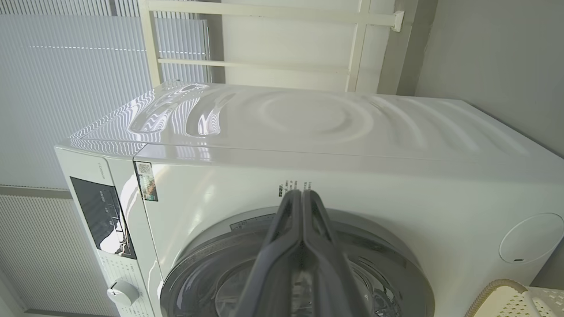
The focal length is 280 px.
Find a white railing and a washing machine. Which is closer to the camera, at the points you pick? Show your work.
White railing: at (361, 18), depth ≈ 96.4 cm
Washing machine: at (453, 200), depth ≈ 39.0 cm
Compare the depths: 39.0 < 96.4
Closer to the camera: washing machine
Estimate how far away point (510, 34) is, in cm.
59.0
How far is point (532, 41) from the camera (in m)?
0.53
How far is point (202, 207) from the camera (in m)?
0.40
